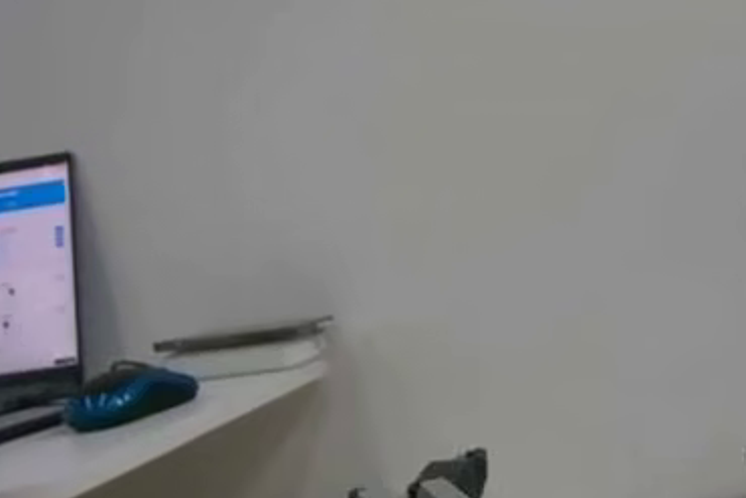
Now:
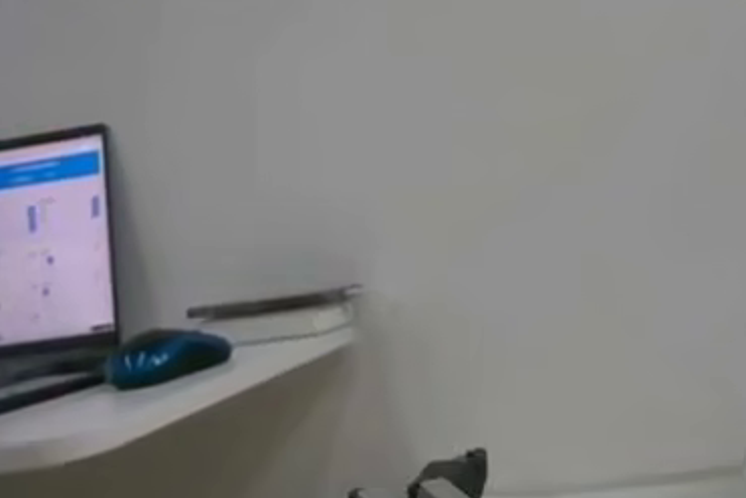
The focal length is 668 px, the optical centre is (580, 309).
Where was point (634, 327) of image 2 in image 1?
[611, 357]
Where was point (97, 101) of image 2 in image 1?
[63, 129]
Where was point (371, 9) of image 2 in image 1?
[345, 38]
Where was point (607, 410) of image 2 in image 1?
[585, 441]
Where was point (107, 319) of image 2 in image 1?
[71, 352]
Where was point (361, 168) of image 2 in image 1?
[335, 197]
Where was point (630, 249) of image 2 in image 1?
[606, 279]
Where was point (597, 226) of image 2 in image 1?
[574, 256]
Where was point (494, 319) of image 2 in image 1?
[470, 350]
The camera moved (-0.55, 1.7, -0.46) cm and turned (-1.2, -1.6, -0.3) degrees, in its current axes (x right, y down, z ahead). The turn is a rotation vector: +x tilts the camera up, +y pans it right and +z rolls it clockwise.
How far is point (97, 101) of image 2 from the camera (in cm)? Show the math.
In image 1: (63, 129)
Lens distortion: too large to triangulate
Estimated depth: about 72.9 cm
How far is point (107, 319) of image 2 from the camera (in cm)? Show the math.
In image 1: (71, 352)
Lens distortion: small
With the camera's turn undone = (71, 352) rotated by (1.2, 1.6, 0.3) degrees = (100, 335)
Shift in y = 335 - 319 = 16 px
Pixels from centre = 335 - 309 = 26 px
Depth = (focal length * move down - pixels from centre * move ahead) / shift = (668 * 1.7 - 26 * (-0.46)) / 16 = (1135.6 - (-11.96)) / 16 = 1147.56 / 16 = 71.7 cm
